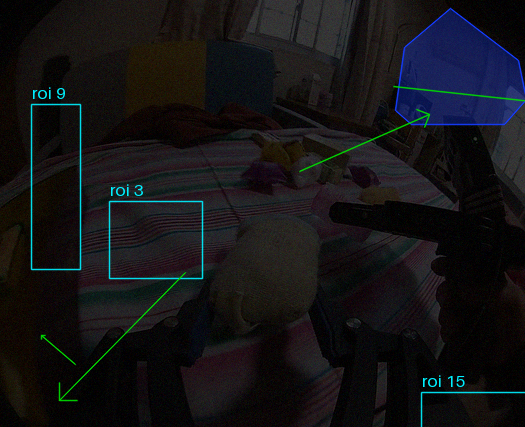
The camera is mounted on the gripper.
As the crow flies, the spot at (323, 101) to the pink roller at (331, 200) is 140.9 cm.
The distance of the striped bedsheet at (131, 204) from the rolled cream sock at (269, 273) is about 18.6 cm.
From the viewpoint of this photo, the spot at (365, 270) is 17.9 cm away.
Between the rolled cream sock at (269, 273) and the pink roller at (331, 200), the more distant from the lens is the pink roller.
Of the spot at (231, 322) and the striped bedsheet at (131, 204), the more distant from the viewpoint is the striped bedsheet at (131, 204).
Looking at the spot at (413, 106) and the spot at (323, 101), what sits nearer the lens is the spot at (323, 101).
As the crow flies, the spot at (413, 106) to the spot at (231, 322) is 271.5 cm.
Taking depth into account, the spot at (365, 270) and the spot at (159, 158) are 33.4 cm apart.
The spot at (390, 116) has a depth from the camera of 162.5 cm.
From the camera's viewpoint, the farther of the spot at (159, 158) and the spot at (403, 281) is the spot at (159, 158).
